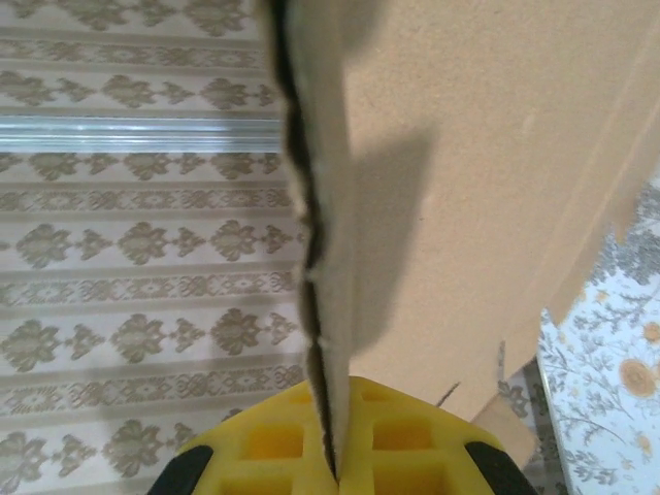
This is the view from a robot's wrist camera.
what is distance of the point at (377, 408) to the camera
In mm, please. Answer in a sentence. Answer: The camera is separated from the point at (377, 408) by 75 millimeters.
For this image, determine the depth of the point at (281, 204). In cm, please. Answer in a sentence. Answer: The point at (281, 204) sits 66.5 centimeters from the camera.
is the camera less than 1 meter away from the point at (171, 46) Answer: yes
